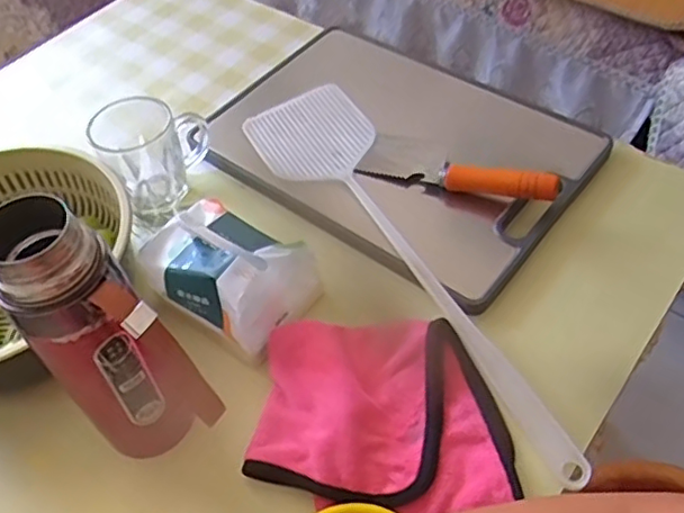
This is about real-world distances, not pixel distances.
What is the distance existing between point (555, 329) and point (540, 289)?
34 mm

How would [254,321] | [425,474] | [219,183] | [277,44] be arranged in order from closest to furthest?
[425,474], [254,321], [219,183], [277,44]

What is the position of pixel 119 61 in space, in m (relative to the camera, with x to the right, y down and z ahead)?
(-0.261, -0.229, 0.771)

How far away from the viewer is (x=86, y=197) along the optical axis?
23.61 inches

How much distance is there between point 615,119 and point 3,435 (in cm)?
87.5

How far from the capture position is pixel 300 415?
1.542 ft

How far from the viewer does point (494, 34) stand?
1001 mm

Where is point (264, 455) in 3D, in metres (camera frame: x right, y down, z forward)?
(-0.053, 0.138, 0.456)

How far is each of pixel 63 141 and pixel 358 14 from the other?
0.57 m

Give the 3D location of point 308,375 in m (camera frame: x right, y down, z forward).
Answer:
(-0.024, 0.085, 0.468)

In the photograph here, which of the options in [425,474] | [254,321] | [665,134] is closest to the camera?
[425,474]

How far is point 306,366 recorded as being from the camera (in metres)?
0.47

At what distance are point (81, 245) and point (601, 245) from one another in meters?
0.41

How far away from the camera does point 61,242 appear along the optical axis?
337 mm

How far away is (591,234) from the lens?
0.55 meters

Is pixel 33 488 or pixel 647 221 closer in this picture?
pixel 33 488

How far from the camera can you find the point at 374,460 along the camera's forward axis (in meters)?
0.44

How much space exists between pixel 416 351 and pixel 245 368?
135 mm

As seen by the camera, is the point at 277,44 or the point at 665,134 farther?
the point at 665,134

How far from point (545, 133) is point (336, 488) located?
40.1 cm

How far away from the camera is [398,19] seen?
3.527 ft

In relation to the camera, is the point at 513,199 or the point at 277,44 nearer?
the point at 513,199

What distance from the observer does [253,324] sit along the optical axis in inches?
19.39
